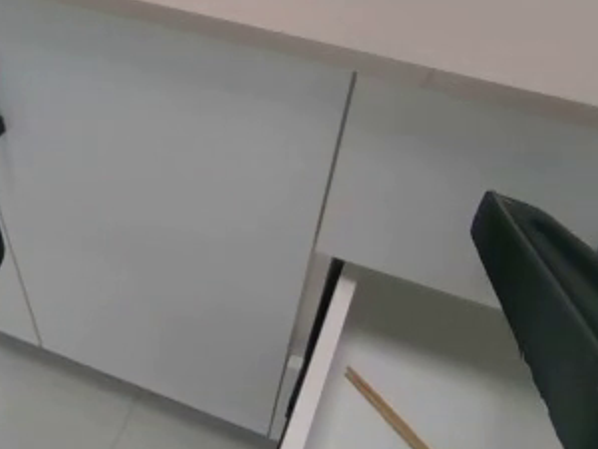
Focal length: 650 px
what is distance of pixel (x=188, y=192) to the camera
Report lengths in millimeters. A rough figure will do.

616 mm

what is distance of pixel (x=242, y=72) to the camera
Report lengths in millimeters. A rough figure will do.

504 mm

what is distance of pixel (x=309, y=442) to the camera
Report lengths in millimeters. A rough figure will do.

672 mm

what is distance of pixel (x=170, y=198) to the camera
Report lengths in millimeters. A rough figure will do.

630 mm

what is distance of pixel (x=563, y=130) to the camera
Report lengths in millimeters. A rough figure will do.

474 mm

